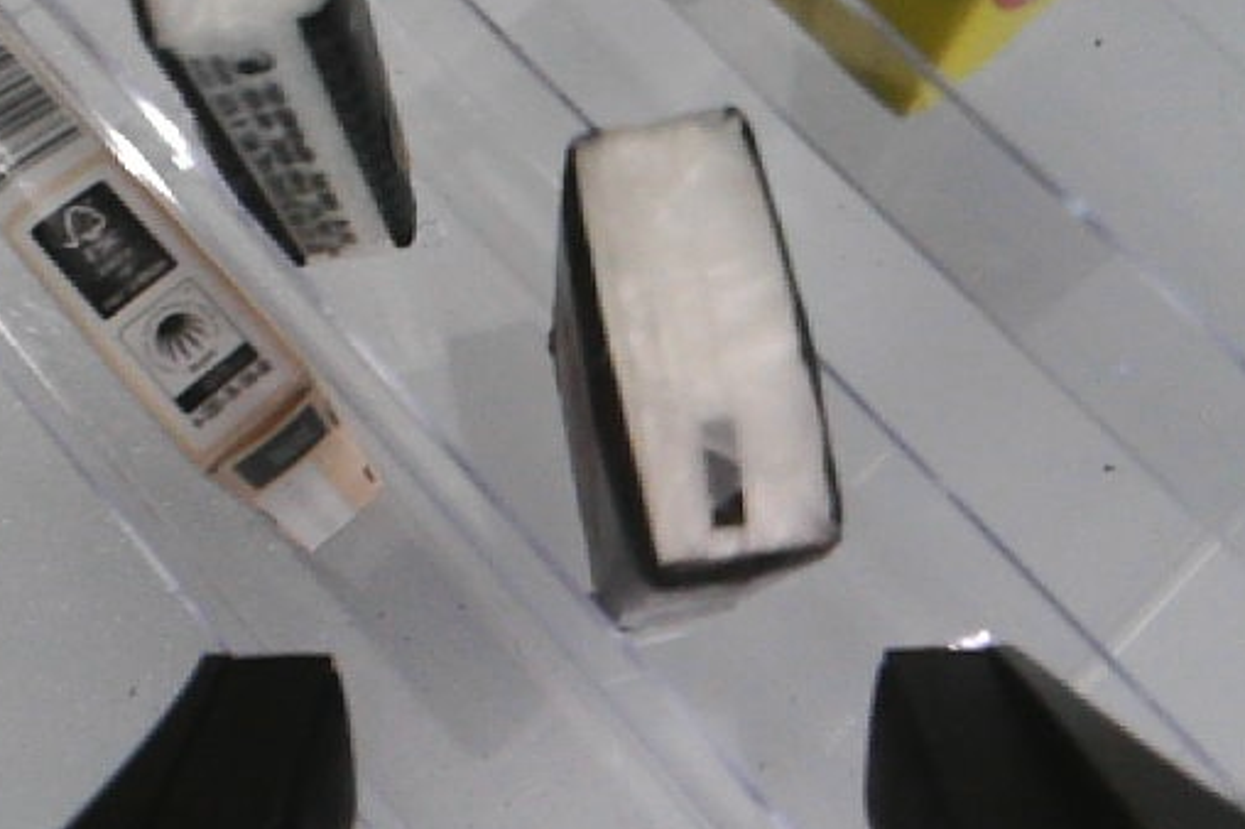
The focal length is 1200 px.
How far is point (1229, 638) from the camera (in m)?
0.282
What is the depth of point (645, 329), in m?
0.137
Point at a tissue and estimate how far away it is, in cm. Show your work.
Position in the image: (692, 356)
Endpoints: (643, 126), (728, 597)
Apparent size = √((728 - 643)² + (597 - 126)²) = 479 px
True size ≈ 5.6 cm
Distance from the camera = focal length × true size / apparent size = 1200 × 5.6 / 479 = 14.0 cm
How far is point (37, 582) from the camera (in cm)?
27.5
